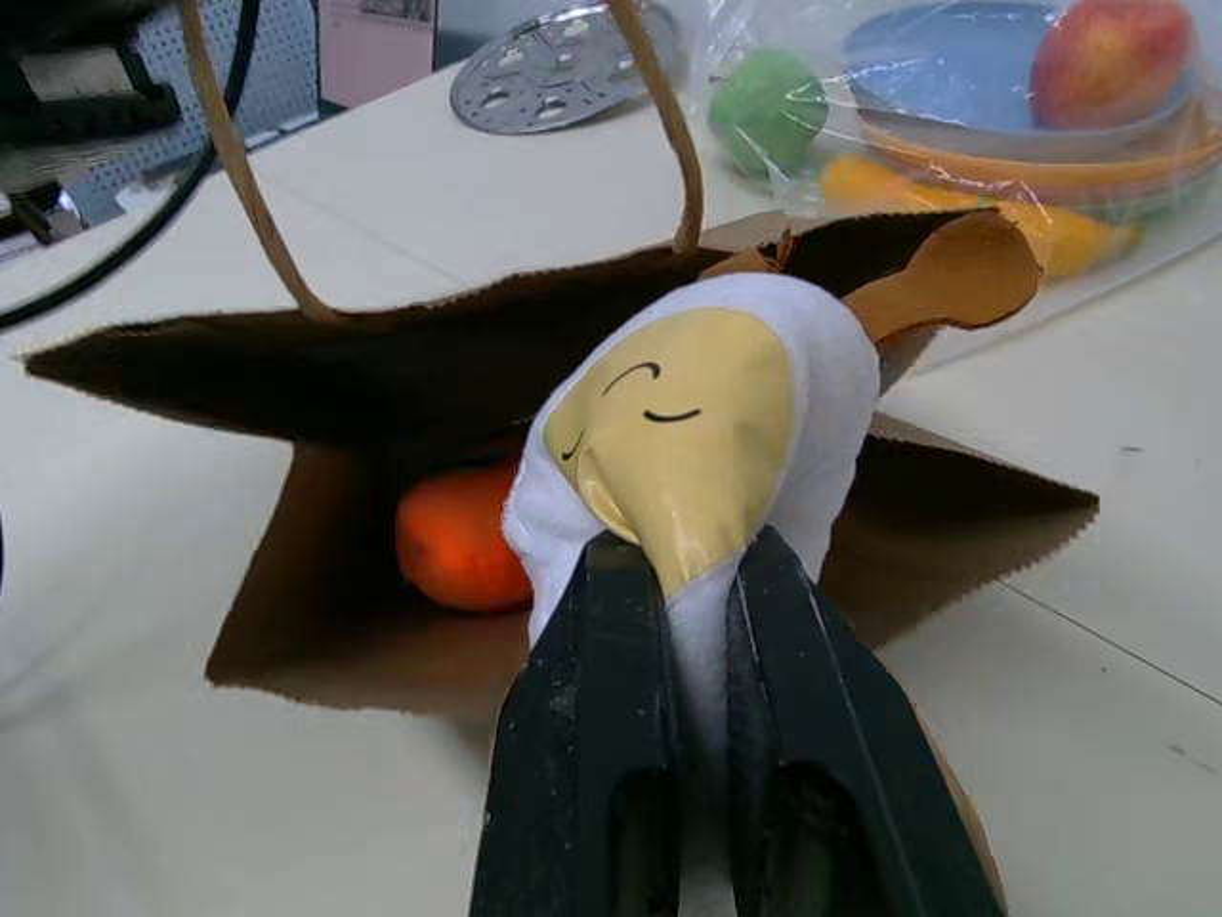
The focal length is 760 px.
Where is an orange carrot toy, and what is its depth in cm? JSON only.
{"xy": [457, 543], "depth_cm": 22.2}
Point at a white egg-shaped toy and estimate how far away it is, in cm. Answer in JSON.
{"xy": [697, 449], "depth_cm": 8.0}
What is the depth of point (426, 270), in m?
0.473
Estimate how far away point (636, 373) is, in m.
0.093
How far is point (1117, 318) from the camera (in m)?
0.347
